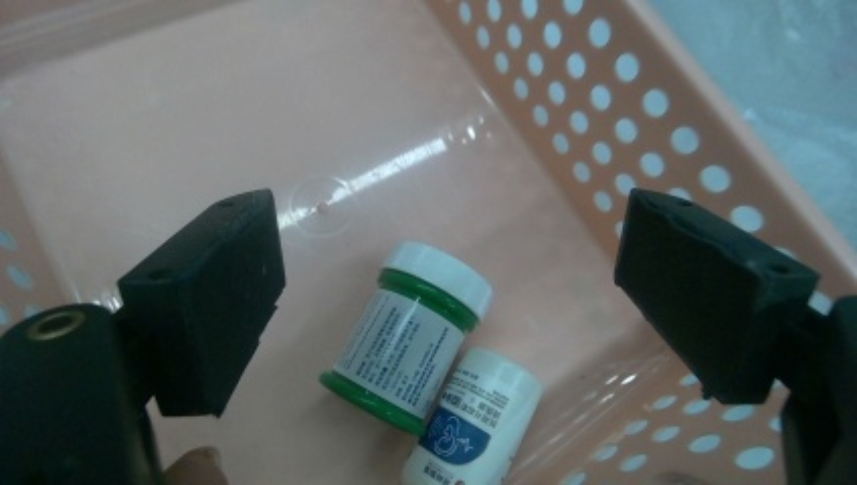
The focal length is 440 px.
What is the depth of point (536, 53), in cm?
17.2
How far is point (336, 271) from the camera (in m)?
0.177
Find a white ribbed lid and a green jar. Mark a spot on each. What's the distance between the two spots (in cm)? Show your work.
White ribbed lid: pixel (417, 259), depth: about 14.4 cm
Green jar: pixel (427, 308), depth: about 14.0 cm
Gap across the image: about 1.6 cm
Depth gap = 14.4 - 14.0 = 0.4 cm
Total distance = sqrt(gap across the image^2 + depth gap^2) = sqrt(1.6^2 + 0.4^2) = 1.6 cm
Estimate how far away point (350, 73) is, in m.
0.204
